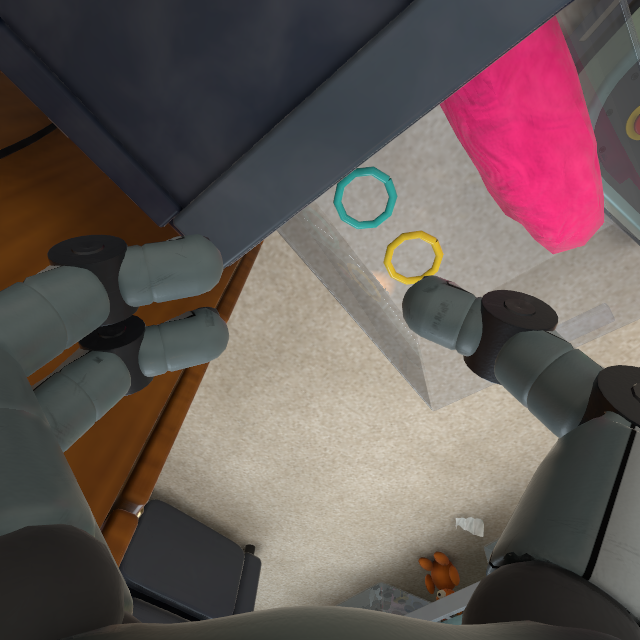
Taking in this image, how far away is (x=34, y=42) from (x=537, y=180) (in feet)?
1.123

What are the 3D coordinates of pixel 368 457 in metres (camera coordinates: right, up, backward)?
(0.162, -0.458, -1.343)

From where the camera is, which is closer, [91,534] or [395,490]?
[91,534]

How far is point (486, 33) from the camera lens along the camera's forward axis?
197 millimetres

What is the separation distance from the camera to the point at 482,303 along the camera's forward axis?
0.102 m

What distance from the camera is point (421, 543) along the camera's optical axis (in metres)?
1.620

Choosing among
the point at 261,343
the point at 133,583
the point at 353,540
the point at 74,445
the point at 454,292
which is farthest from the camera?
the point at 353,540

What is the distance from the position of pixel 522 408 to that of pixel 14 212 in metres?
1.243

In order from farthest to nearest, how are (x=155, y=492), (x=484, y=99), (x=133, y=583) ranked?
(x=155, y=492), (x=133, y=583), (x=484, y=99)

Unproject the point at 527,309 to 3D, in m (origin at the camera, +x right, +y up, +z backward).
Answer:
(0.051, 0.003, -0.100)

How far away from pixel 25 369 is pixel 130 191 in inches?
8.32

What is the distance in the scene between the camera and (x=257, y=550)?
5.676 feet

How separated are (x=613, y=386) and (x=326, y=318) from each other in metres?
0.967

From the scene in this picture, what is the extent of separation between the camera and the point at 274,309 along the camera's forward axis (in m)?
1.038

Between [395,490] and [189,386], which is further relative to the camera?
[395,490]

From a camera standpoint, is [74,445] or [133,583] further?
[133,583]

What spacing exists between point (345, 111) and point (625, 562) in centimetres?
22.4

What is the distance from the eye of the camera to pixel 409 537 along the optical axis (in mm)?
1601

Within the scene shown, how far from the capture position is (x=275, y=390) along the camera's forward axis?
1197 millimetres

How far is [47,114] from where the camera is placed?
0.232 m

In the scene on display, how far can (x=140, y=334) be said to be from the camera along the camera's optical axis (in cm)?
10.3

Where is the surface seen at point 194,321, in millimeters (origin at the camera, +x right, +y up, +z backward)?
(-34, 0, -110)

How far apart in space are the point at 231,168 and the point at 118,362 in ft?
0.575
